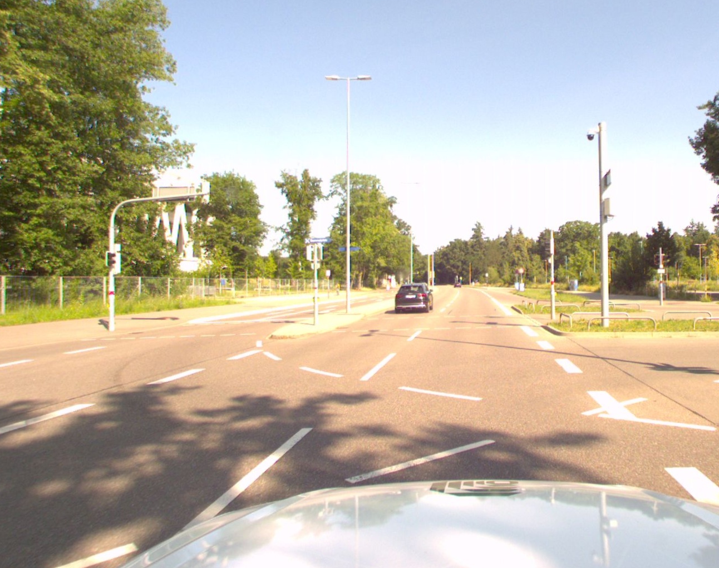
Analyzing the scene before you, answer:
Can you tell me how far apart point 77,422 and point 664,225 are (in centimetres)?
4771

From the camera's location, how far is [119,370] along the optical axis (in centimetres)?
1149

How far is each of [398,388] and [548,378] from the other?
2297 millimetres

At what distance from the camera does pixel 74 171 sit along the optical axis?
34.3 metres

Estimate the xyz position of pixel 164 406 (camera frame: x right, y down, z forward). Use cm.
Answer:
(-237, 155, 760)

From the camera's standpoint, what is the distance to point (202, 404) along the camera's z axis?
7593 millimetres

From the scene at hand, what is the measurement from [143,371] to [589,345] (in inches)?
356

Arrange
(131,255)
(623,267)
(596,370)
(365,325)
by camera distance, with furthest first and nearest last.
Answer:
1. (623,267)
2. (131,255)
3. (365,325)
4. (596,370)

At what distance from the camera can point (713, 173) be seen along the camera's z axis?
111ft

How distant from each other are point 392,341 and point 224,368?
4710 millimetres

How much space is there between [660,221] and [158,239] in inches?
1584

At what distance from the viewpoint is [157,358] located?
44.3 feet

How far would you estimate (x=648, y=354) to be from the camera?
9825 mm

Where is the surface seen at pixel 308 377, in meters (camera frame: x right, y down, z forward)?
(-0.72, 1.52, 9.28)

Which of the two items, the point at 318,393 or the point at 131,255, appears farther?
the point at 131,255

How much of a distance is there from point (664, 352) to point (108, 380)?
34.2 ft

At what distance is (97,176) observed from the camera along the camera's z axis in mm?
40466

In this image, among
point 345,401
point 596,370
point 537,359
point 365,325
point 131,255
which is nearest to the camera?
point 345,401

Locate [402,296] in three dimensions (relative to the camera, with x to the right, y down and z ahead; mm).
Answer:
(2414, 647, 27391)

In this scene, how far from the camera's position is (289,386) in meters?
8.65

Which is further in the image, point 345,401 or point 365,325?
point 365,325

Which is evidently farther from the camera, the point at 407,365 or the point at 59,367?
the point at 59,367

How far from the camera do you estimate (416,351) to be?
38.7ft
